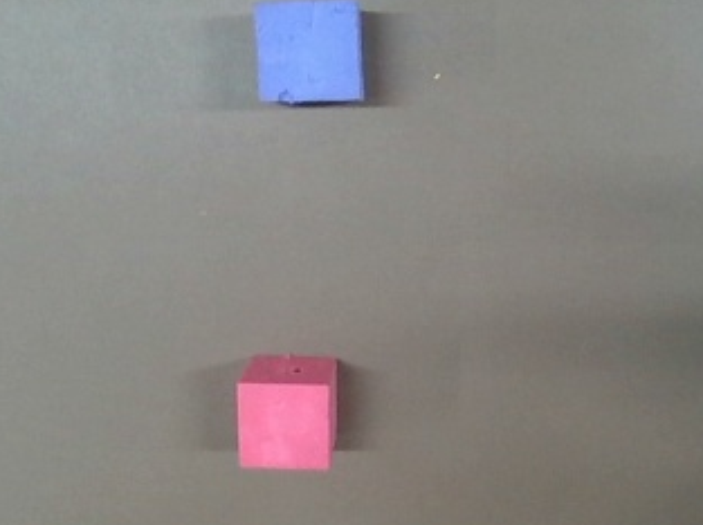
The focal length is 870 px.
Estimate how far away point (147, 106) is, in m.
0.583
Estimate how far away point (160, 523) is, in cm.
64.4
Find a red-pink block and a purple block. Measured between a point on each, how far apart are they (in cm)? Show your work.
Red-pink block: at (284, 389), depth ≈ 56.1 cm
Purple block: at (308, 37), depth ≈ 51.8 cm
Gap in the image plane ≈ 21.6 cm
Depth gap = 56.1 - 51.8 = 4.3 cm
Distance = √(gap in the image plane² + depth gap²) = √(21.6² + 4.3²) = 22.0 cm
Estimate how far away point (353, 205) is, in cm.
59.6
